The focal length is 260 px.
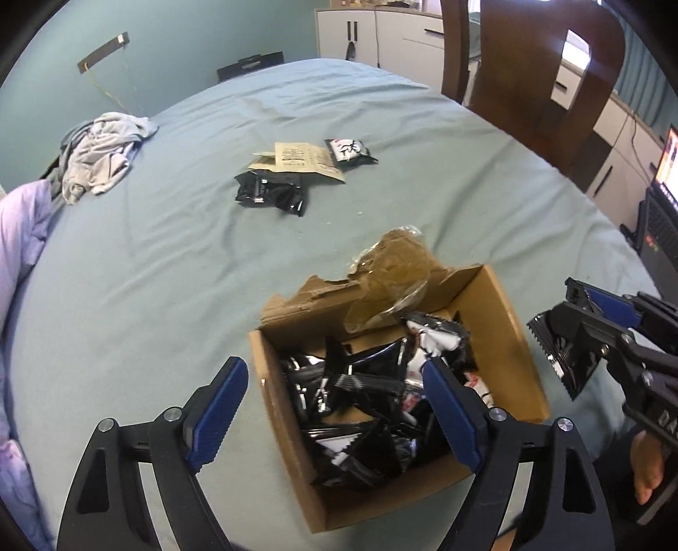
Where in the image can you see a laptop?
[665,204]

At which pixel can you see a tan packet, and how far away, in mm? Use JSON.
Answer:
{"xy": [300, 160], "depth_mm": 286}

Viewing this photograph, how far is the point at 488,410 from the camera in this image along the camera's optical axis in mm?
74

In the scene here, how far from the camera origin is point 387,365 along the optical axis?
6.26 inches

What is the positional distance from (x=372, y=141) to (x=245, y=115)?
0.279 m

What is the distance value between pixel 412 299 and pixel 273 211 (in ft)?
0.636

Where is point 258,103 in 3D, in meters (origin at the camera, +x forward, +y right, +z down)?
(0.454, -0.172, -0.410)

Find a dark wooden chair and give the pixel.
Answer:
(529,63)

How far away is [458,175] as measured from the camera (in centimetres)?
31.0

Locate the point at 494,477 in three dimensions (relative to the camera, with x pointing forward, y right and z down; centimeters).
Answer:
(4.5, 4.2, 5.0)

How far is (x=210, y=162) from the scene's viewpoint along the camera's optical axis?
34.3 centimetres

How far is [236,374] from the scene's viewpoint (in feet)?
0.321

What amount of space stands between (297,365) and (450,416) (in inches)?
4.81

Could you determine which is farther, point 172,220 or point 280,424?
point 172,220

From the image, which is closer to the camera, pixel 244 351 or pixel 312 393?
pixel 312 393

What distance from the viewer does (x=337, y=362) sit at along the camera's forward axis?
0.543 ft

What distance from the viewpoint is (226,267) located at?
9.72 inches

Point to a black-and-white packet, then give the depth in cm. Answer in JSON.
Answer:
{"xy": [348, 148], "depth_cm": 31.6}

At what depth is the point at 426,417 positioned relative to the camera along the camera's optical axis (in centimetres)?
14.4

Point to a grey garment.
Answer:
(100, 153)

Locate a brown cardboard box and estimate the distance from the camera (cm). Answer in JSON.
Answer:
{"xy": [505, 323], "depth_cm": 16.6}

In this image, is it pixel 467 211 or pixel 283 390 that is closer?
pixel 283 390

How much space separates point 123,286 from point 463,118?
0.654 m
